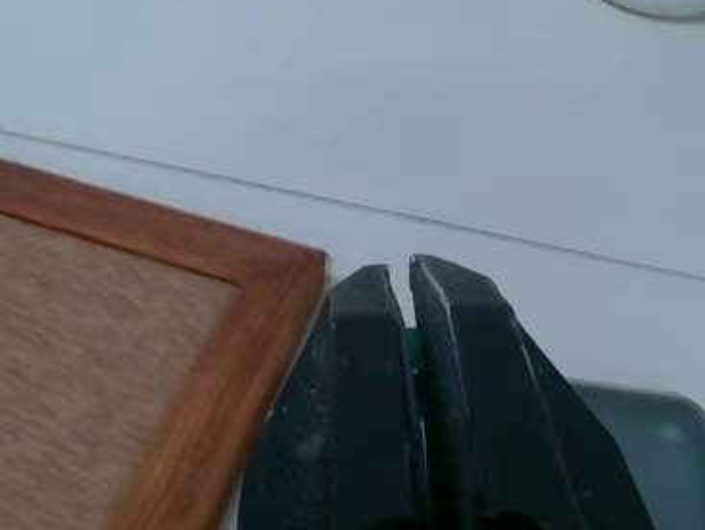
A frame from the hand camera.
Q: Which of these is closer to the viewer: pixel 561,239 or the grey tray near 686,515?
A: The grey tray near 686,515.
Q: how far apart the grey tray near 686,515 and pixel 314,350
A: Approx. 12.5 cm.
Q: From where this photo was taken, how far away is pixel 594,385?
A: Approx. 18.9 cm.
